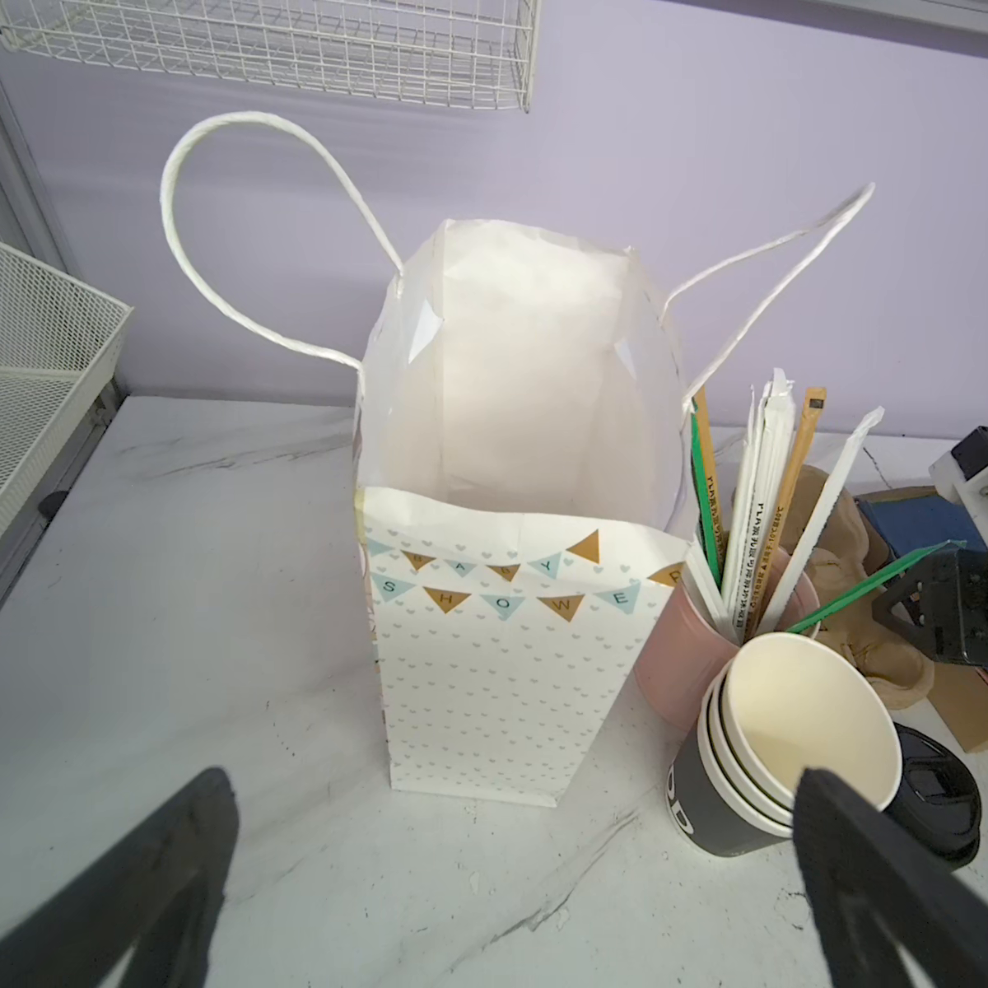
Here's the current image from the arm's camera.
[INFO] L/R of the paper bag at (500, 668) w.r.t. gripper: Left.
[INFO] axial distance tip to the paper bag at (500, 668): 0.123m.
